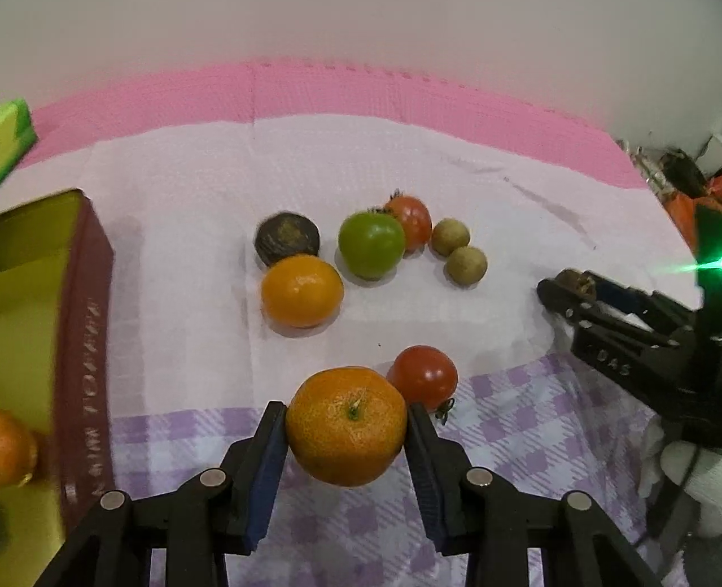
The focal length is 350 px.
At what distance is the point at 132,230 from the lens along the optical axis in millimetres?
184

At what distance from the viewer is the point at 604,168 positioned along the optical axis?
40.5 cm

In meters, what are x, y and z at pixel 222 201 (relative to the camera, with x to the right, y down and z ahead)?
(-0.090, -0.062, 0.210)

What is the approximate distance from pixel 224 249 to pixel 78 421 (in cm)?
12.3

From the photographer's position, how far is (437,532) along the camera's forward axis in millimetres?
64

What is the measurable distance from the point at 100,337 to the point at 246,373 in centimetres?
7.9

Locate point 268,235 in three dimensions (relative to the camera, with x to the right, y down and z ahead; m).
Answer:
(-0.048, -0.031, 0.176)

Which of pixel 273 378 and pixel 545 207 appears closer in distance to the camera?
pixel 273 378

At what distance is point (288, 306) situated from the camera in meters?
0.154

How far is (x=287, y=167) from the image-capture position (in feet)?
0.787

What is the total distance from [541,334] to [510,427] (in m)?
0.068

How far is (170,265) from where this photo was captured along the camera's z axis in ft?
0.576

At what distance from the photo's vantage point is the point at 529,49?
36.3cm

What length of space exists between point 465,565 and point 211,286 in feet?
0.632

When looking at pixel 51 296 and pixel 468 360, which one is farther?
pixel 468 360

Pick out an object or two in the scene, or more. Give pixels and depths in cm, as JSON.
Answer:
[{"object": "orange mandarin", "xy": [346, 426], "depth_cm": 9.5}, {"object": "gold tin", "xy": [84, 300], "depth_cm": 12.4}, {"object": "green tomato", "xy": [372, 244], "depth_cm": 17.8}, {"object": "red tomato", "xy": [424, 377], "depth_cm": 14.6}]

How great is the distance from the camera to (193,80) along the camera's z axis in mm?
303
